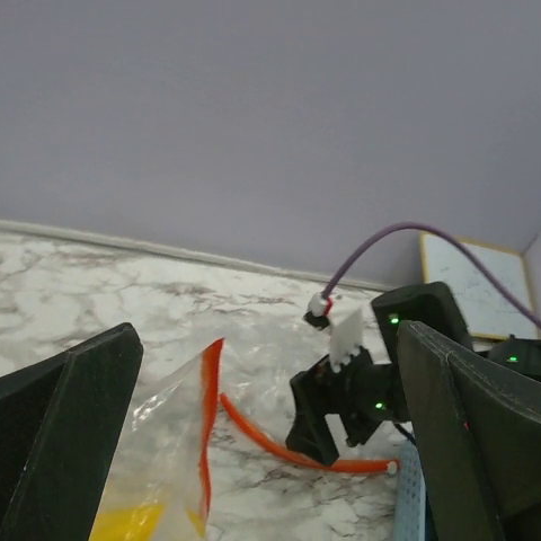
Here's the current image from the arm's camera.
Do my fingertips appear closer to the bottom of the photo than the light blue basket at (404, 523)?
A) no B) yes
A
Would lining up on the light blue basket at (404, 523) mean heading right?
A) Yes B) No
A
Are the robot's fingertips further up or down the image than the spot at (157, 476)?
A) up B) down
A
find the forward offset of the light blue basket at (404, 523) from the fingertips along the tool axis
1.7 centimeters
